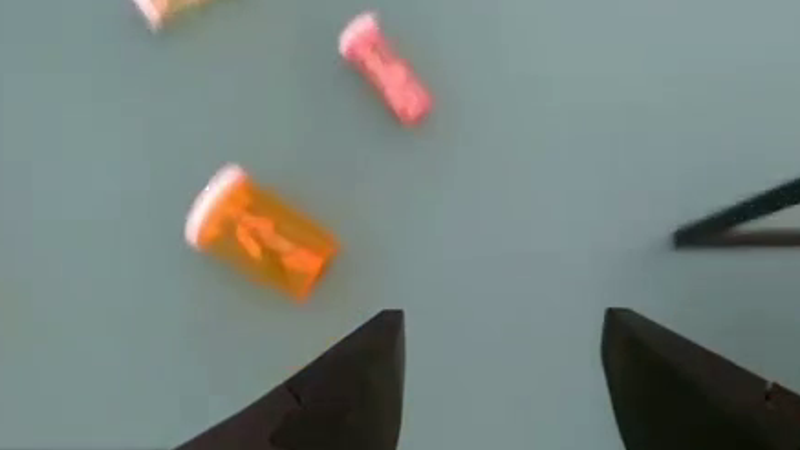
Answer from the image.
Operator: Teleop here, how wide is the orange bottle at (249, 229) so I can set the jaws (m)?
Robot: 0.041
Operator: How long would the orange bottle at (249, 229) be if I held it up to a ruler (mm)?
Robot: 72
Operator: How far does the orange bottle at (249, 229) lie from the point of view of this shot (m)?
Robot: 0.302
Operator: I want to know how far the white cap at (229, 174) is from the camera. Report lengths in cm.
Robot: 30.3
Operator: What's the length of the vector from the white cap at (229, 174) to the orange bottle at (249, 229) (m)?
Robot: 0.030
